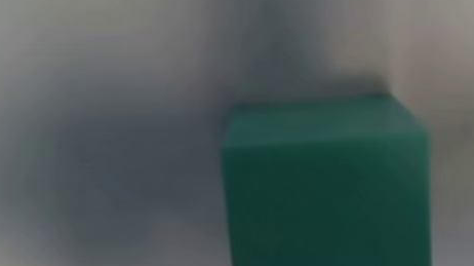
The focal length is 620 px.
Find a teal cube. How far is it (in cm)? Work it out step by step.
Location: (327, 177)
Opposite edges: (228, 221), (429, 204)
Size in the image = √((429 - 228)² + (221 - 204)²) = 202 px
Physical size ≈ 3.9 cm
Distance = focal length × physical size / size in the image = 620 × 3.9 / 202 = 12.0 cm
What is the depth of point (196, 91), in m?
0.138
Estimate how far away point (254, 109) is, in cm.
13.9
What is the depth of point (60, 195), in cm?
14.5
